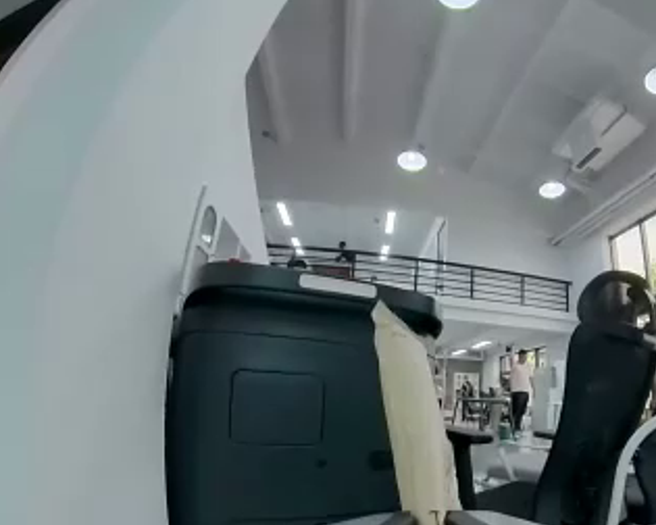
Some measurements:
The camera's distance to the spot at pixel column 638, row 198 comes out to 3.82 metres.
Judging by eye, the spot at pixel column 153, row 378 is 0.41 metres from the camera.
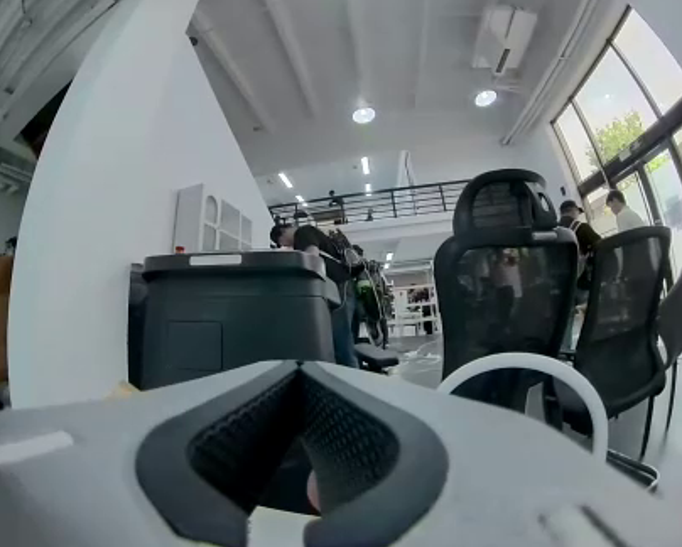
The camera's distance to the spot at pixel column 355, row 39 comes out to 3.51 metres.
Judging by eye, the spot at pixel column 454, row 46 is 3.49 metres from the camera.
